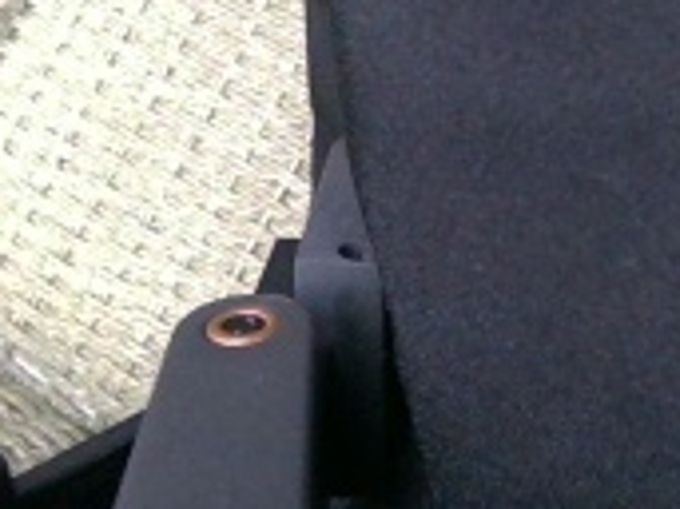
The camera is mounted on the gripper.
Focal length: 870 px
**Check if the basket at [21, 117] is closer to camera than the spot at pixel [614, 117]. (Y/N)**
N

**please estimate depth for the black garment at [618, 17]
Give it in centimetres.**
Approximately 7.5 cm.

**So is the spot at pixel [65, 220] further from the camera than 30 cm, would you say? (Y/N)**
Y

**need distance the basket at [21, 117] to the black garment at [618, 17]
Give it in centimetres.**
Best guess: 36.9 cm.

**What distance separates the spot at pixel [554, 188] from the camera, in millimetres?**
Its depth is about 77 mm.

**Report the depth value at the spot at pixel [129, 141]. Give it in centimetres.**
Approximately 38.4 cm.

